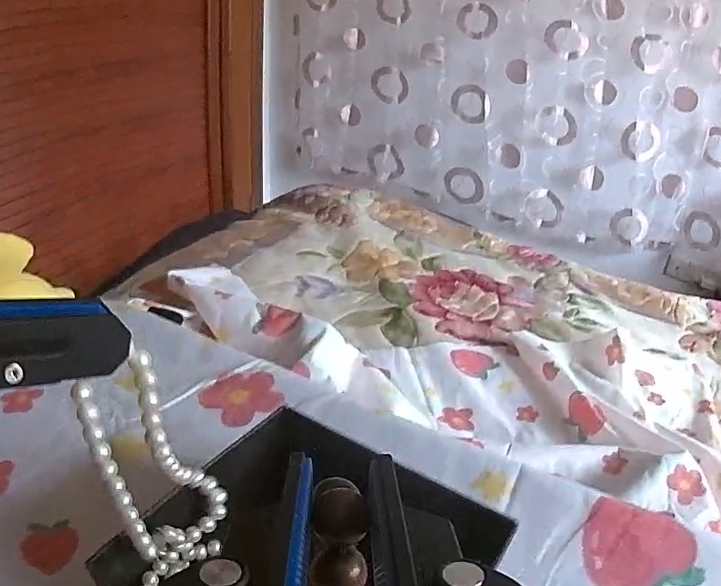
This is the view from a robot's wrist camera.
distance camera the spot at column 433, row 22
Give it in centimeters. 174.2 cm
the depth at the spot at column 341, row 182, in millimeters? 2177 mm
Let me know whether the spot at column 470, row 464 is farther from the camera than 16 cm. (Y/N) Y
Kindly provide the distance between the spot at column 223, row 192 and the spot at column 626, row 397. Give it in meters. 1.042 m
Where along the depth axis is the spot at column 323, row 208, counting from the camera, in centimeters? 127.3 cm
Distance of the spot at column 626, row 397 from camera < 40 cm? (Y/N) N
